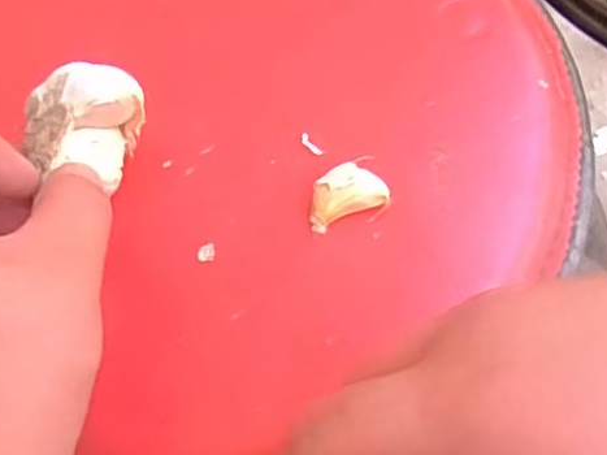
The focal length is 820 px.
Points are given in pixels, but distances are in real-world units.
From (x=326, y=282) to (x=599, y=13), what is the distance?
0.569ft

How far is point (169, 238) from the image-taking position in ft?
0.994

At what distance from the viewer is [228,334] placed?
28.7 centimetres

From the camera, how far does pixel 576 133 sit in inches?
12.56

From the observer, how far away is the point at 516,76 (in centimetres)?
32.5

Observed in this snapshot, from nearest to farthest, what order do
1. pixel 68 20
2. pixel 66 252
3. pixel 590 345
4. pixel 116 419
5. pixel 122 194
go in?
pixel 590 345 → pixel 66 252 → pixel 116 419 → pixel 122 194 → pixel 68 20

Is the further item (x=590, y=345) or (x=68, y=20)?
(x=68, y=20)

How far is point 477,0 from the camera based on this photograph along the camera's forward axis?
1.120ft

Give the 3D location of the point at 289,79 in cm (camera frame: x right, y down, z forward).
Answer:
(-0.5, -5.8, 32.7)

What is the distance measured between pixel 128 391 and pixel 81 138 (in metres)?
0.089

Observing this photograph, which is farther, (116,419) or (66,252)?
(116,419)

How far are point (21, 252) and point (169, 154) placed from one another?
0.321 feet

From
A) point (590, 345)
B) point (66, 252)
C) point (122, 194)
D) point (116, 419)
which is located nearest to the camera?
point (590, 345)

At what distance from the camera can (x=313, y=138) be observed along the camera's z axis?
315 millimetres

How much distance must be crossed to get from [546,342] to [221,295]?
14.1 centimetres

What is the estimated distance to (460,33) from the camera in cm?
33.2

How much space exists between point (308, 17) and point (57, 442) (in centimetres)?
19.6

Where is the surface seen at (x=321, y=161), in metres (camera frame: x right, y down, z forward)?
(0.007, -0.025, 0.311)

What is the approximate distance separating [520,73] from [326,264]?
113 mm

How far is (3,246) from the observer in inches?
8.96

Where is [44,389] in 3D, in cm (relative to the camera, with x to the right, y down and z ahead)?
(-7.1, 4.4, 22.5)

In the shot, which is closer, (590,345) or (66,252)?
(590,345)

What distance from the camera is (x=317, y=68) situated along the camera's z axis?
1.077ft
